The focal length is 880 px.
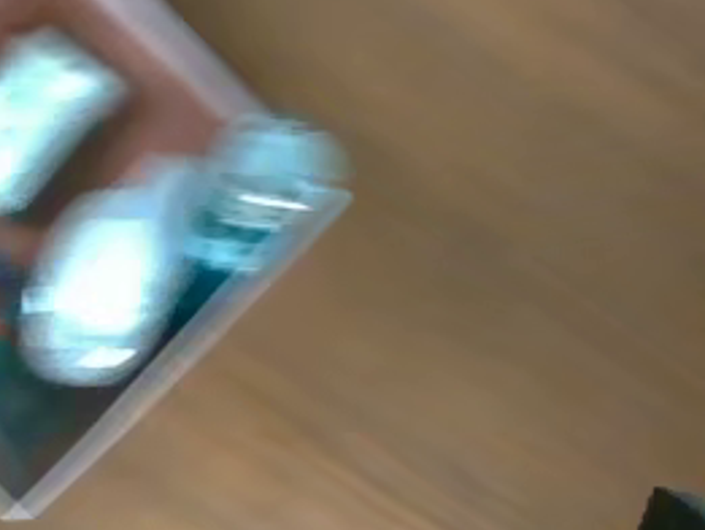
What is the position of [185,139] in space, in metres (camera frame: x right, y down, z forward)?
(-0.089, -0.066, 0.455)

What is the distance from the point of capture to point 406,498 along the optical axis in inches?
18.64

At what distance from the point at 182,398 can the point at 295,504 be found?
3.08 inches

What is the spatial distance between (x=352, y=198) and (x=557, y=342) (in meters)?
0.139

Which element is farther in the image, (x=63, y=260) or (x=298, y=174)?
(x=63, y=260)

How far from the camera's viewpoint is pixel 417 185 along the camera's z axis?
50.7 centimetres

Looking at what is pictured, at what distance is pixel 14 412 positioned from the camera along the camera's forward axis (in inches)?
15.98

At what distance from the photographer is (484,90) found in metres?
0.532

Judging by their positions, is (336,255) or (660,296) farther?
(660,296)

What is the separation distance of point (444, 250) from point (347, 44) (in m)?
0.129

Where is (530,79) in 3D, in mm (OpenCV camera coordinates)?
(102, -110, 544)

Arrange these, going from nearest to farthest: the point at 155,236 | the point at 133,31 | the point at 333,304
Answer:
the point at 155,236
the point at 133,31
the point at 333,304

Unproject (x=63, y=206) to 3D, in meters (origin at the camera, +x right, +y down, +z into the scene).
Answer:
(-0.147, -0.029, 0.431)

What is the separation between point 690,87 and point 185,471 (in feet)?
1.268

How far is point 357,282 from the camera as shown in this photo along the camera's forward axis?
484 mm

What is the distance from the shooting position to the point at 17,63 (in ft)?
1.338

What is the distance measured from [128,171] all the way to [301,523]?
0.200 meters

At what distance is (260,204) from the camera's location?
0.298 metres

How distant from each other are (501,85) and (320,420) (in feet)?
0.737

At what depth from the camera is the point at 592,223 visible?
1.777 ft

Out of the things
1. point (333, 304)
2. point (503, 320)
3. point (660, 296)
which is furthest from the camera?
point (660, 296)

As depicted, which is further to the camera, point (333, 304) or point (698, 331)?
point (698, 331)

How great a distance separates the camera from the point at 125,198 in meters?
0.329
